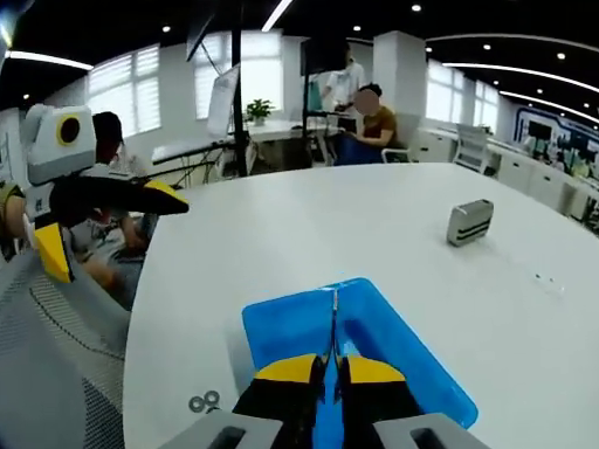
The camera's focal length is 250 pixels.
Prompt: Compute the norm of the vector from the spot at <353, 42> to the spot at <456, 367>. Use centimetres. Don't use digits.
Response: four hundred ninety-nine centimetres

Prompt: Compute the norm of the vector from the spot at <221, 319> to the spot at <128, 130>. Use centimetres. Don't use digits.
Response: four hundred forty-four centimetres

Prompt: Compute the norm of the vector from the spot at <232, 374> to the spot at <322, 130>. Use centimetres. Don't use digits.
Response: two hundred eight centimetres

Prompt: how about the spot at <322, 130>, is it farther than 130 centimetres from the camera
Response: yep

